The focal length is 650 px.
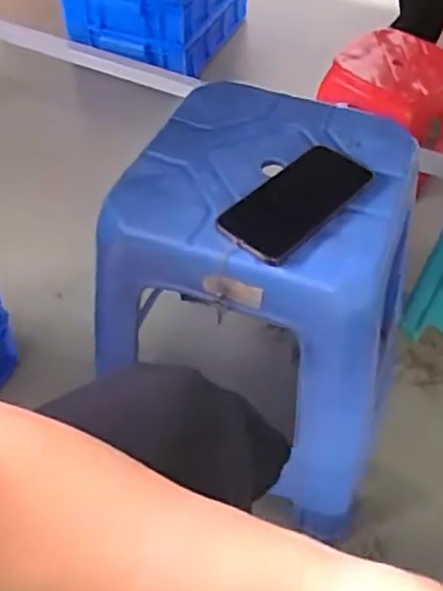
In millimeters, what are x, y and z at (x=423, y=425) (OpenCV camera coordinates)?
(284, 180, 922)

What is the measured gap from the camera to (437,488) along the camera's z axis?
2.894 ft

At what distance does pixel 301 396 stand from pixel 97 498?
0.338m

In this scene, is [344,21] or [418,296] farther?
[344,21]

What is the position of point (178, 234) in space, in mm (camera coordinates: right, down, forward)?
(-38, -57, 607)

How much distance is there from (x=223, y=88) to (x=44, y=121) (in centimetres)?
92.3

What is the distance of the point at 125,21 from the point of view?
4.530ft

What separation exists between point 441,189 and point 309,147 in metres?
0.625

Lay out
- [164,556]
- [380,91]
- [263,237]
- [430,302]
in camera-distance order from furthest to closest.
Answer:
[380,91] > [430,302] > [263,237] > [164,556]

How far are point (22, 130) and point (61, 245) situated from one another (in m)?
0.289

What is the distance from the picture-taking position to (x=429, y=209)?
1251 mm

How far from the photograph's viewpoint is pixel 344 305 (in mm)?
564

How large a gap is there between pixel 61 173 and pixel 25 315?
1.829 feet

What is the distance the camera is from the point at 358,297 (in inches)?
21.86

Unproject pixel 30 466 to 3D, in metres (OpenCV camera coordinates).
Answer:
(-0.094, 0.084, 0.358)

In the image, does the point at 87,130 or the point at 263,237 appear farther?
the point at 87,130

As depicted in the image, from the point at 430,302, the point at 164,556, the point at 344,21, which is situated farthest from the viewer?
the point at 344,21

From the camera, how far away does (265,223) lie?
1.950 ft

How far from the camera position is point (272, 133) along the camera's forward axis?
70.9cm

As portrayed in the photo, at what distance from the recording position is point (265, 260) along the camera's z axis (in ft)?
1.875

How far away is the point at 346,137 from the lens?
0.680m

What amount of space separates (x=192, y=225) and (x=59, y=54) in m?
0.916

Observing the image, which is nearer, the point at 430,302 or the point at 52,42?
the point at 430,302
